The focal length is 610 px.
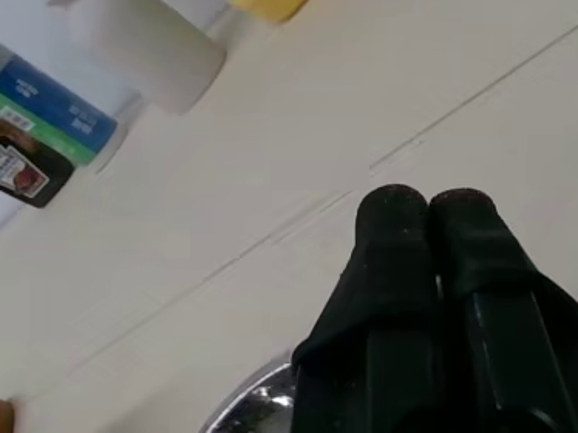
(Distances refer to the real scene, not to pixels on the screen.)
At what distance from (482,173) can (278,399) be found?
0.10 m

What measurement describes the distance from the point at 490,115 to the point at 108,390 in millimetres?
253

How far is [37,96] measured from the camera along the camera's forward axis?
0.61m

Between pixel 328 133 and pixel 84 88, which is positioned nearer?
pixel 328 133

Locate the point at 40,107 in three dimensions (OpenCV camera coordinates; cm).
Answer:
(-23.9, -10.7, 61.6)

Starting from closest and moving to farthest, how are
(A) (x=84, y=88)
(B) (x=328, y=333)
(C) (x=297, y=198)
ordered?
1. (B) (x=328, y=333)
2. (C) (x=297, y=198)
3. (A) (x=84, y=88)

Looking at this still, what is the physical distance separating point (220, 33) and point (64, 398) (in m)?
0.36

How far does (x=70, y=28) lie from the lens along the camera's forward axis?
1.638 ft

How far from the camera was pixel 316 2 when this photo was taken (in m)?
0.44

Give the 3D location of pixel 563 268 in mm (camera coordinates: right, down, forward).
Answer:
(77, 15, 165)

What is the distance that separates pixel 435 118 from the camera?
251 millimetres

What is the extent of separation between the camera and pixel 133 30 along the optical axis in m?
0.49

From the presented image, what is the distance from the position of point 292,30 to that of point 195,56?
0.11 metres

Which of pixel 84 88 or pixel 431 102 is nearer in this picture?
pixel 431 102

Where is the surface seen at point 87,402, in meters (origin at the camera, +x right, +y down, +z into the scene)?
(-0.112, 0.104, 0.366)

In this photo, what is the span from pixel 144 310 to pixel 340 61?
18.5 centimetres

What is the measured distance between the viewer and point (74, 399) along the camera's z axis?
381mm

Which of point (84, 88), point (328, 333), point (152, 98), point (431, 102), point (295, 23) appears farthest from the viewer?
point (84, 88)

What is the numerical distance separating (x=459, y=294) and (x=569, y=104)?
15.5cm

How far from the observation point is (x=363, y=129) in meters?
0.29

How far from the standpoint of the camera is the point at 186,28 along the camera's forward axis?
51.7cm

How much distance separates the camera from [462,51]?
10.31 inches

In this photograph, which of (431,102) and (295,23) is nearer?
(431,102)
